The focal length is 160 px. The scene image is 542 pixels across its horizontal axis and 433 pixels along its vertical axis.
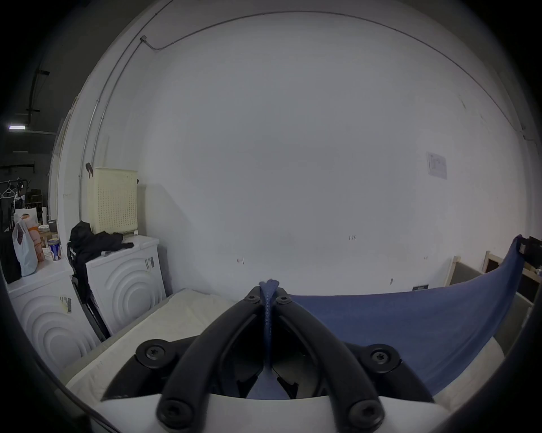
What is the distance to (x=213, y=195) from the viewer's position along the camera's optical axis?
93.9 cm

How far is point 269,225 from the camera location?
0.90 metres

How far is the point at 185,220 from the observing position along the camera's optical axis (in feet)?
3.28

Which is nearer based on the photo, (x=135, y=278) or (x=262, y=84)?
(x=135, y=278)

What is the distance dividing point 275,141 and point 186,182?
638 mm

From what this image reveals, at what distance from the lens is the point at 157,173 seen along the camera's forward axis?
3.337 feet

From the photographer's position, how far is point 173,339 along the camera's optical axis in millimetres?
497

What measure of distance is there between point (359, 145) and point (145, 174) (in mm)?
1567

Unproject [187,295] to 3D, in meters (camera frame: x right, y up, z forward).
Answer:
(-0.535, -0.503, 0.866)

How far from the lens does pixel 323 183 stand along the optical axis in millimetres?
821

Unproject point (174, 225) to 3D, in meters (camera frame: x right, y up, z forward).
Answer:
(-0.695, -0.059, 1.024)

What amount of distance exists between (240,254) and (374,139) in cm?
105.5

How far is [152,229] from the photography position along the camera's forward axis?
1.07 m

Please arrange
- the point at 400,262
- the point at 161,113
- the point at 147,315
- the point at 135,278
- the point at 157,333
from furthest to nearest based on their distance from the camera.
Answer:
the point at 161,113 → the point at 400,262 → the point at 135,278 → the point at 147,315 → the point at 157,333

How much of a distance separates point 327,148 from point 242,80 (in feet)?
2.43

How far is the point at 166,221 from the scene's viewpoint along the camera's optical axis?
3.401ft

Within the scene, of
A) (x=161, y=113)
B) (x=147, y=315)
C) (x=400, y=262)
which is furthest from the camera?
(x=161, y=113)

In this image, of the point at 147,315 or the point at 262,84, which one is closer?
the point at 147,315

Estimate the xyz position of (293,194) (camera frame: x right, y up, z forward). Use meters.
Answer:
(0.118, 0.126, 0.855)

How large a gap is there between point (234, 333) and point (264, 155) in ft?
2.94

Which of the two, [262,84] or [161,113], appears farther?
[161,113]

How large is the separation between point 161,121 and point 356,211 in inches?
62.38

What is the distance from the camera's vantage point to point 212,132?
0.90 meters
